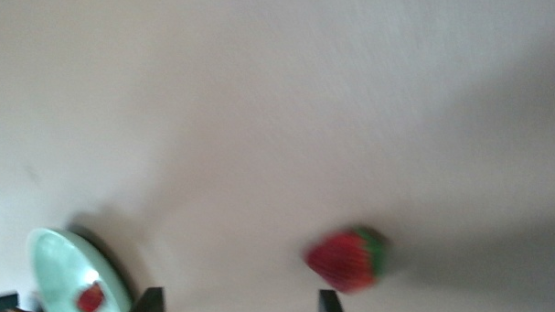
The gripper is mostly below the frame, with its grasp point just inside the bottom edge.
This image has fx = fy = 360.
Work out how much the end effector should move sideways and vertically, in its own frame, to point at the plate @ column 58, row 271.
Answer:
25.6 cm to the left, then 9.8 cm down
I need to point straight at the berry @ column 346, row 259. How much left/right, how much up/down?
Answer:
5.3 cm to the right, then 1.2 cm up
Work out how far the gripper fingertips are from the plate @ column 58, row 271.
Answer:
39.4 cm
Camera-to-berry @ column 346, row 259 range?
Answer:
18.9 cm
